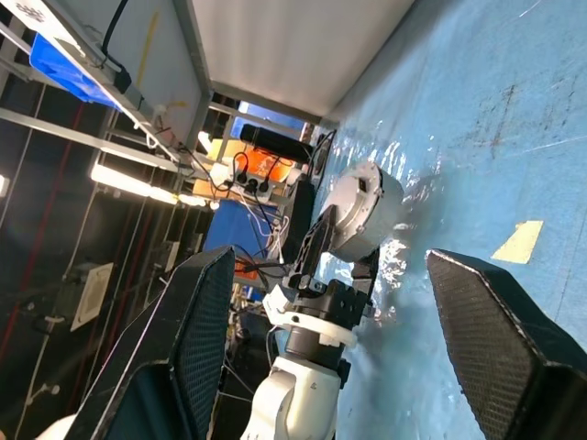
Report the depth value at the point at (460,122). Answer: 305 mm.
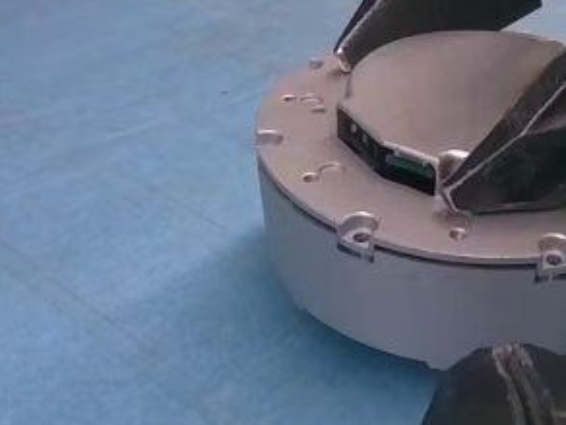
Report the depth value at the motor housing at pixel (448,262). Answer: 125 mm.
